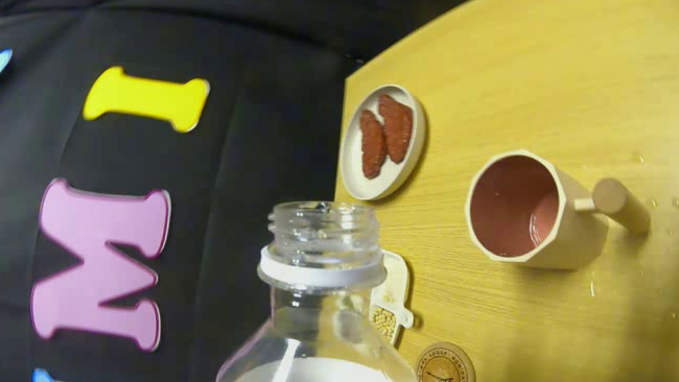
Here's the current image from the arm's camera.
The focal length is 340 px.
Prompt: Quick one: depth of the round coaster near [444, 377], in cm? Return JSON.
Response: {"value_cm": 32.4}

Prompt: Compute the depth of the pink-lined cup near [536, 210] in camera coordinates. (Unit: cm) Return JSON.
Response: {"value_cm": 27.7}

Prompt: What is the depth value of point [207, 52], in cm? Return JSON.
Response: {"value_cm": 77.6}

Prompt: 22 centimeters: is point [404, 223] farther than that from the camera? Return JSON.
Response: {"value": true}

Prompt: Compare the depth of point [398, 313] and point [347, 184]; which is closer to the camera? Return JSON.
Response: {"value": "point [398, 313]"}

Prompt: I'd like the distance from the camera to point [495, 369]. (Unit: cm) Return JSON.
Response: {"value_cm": 27.6}

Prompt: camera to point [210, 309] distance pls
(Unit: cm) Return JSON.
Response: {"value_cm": 60.3}

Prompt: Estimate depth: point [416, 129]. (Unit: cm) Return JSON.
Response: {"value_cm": 47.0}

